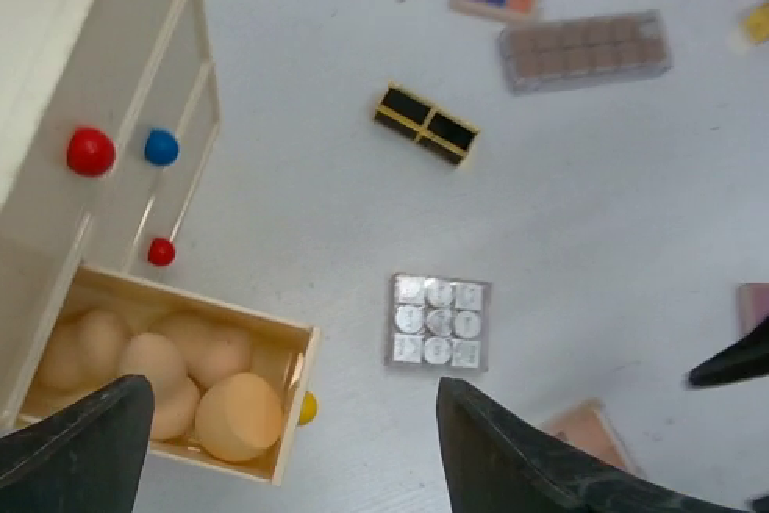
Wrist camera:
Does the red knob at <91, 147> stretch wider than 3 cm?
no
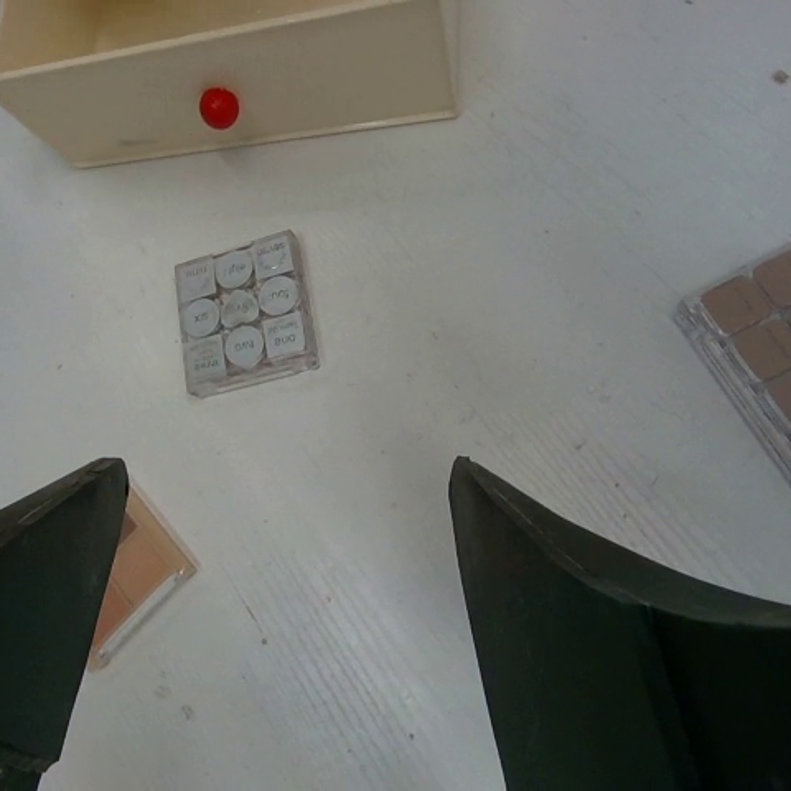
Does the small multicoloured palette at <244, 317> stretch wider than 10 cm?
no
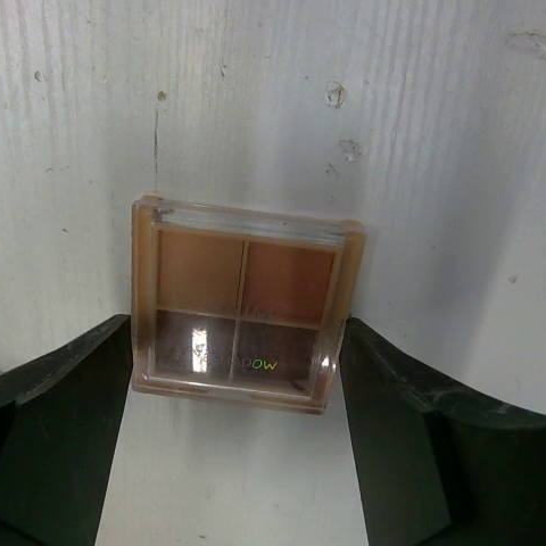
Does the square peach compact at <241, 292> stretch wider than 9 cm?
no
